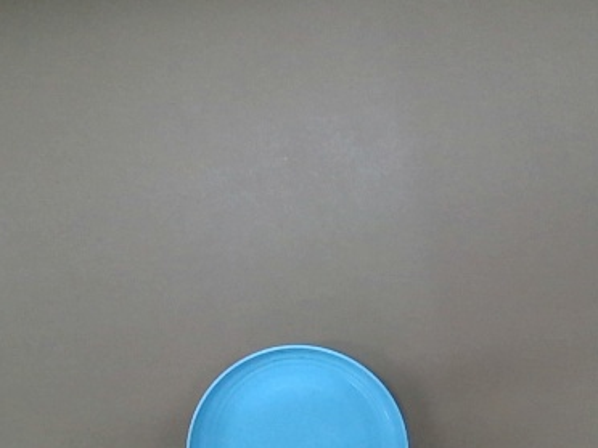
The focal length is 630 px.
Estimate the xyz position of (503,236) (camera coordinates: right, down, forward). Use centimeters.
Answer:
(18.8, 1.2, 56.5)

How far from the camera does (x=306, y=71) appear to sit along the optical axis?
581mm

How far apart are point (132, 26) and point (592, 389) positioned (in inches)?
21.23

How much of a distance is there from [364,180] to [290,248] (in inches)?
3.60

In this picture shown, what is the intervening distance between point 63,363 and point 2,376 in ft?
0.192

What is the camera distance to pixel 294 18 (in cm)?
58.4

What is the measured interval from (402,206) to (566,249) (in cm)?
15.7

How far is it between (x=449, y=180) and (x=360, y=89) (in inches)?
4.57

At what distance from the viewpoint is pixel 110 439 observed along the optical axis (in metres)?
0.570

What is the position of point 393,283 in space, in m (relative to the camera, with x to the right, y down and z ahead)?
(0.087, 0.055, 0.568)

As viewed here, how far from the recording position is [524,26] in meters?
0.575

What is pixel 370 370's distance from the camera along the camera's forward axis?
0.564 m

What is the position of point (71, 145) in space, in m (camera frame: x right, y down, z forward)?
(-0.207, -0.071, 0.586)

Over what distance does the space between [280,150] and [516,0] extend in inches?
10.05

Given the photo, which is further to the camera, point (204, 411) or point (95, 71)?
point (95, 71)

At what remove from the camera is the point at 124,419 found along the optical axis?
570mm

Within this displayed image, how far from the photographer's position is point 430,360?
1.845ft

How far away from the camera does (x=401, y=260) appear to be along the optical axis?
568mm

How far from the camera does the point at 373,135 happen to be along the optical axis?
0.575 meters
